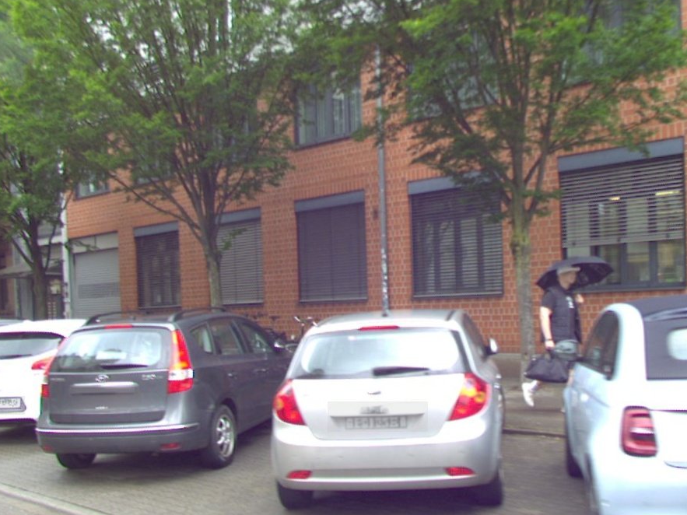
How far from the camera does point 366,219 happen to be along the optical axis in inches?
700

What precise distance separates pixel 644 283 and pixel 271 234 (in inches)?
384

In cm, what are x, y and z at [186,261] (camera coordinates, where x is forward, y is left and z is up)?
(2254, 447, -15)

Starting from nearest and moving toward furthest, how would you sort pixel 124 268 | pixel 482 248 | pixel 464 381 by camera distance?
pixel 464 381, pixel 482 248, pixel 124 268

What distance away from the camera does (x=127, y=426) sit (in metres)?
7.00

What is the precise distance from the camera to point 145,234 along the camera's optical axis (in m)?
24.0

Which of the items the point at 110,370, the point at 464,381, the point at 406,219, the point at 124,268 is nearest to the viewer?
the point at 464,381

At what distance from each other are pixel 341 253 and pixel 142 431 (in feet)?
39.2

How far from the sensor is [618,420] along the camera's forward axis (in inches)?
159

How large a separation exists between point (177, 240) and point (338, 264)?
663cm

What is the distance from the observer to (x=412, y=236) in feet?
56.2

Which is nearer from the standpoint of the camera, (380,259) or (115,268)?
(380,259)

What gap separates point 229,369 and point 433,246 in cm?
971

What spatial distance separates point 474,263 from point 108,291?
16.5 metres

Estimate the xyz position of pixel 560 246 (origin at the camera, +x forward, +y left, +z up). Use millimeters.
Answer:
(14525, -4106, 204)

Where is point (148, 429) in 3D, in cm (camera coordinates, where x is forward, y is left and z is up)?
(689, 172, -149)

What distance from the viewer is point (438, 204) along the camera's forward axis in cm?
1663

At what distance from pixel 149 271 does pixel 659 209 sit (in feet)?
51.6

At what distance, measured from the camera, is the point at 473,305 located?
15.8 m

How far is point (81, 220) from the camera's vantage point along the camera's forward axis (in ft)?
87.5

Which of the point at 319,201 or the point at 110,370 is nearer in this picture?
the point at 110,370

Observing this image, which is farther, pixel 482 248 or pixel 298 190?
pixel 298 190

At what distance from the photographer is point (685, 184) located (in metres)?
13.0
